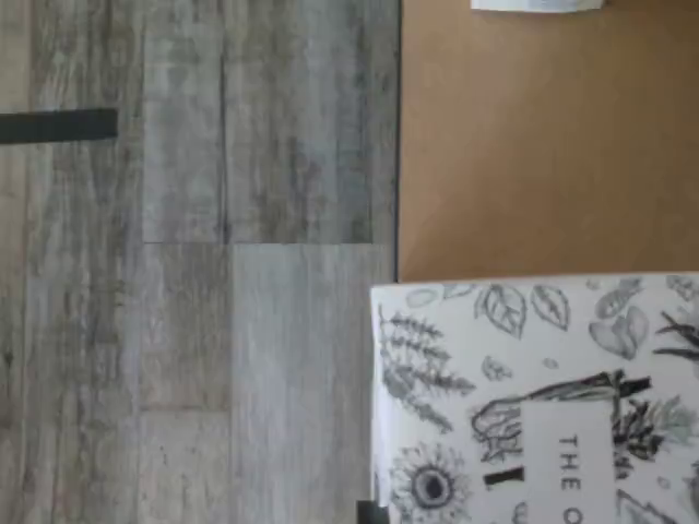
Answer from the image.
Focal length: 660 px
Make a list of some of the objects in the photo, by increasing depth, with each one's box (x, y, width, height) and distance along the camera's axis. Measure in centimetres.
brown cardboard box: [400, 0, 299, 282], 29.9 cm
black strip: [0, 108, 118, 37], 39.2 cm

